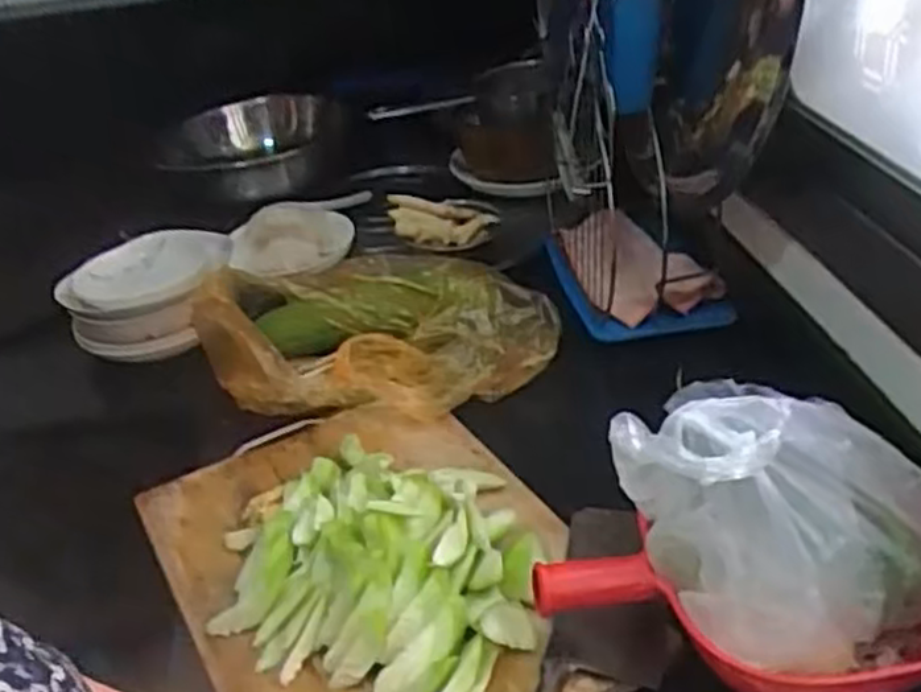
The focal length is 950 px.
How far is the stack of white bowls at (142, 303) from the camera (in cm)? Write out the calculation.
Opposite edges: (76, 343), (229, 236)
Physical span ≈ 20.0 cm
Span in pixels = sqrt((229 - 76)^2 + (343 - 236)^2) = 187 px
Depth = focal length * physical span / span in pixels = 950 * 20.0 / 187 = 101.6 cm
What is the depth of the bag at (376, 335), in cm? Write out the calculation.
Opposite edges: (198, 335), (561, 328)
Physical span ≈ 35.2 cm
Span in pixels = sqrt((561 - 198)^2 + (335 - 328)^2) = 363 px
Depth = focal length * physical span / span in pixels = 950 * 35.2 / 363 = 92.1 cm
